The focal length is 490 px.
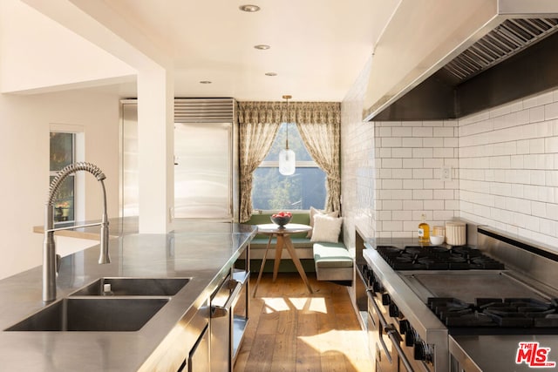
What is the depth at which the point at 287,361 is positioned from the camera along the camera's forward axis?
3783mm

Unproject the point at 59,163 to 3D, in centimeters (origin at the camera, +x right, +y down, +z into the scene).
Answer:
(-269, -28, 600)

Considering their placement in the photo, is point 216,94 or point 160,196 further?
point 216,94

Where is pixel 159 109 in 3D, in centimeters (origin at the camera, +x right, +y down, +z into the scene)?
(-101, -65, 411)

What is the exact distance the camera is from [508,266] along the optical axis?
8.62 feet

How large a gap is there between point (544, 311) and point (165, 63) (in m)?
3.39

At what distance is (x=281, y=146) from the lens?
755 centimetres

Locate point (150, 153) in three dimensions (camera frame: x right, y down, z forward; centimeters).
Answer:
(-109, -27, 414)

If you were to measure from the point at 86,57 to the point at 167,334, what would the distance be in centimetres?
364

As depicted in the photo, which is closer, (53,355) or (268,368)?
(53,355)

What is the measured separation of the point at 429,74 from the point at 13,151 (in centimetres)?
503

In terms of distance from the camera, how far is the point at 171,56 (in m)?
4.24

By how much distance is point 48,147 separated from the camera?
5750mm

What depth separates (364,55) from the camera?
13.7ft

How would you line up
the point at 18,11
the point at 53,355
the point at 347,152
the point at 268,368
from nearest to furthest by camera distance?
the point at 53,355 → the point at 268,368 → the point at 18,11 → the point at 347,152

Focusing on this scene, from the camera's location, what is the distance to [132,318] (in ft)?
6.12

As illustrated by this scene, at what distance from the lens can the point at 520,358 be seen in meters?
1.34

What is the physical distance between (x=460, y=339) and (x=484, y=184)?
2014mm

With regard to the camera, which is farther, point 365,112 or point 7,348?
point 365,112

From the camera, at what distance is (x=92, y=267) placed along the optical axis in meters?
2.45

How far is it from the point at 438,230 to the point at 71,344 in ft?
9.16

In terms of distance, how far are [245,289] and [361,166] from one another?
5.58 ft

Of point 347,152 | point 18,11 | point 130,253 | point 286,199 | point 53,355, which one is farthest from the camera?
point 286,199
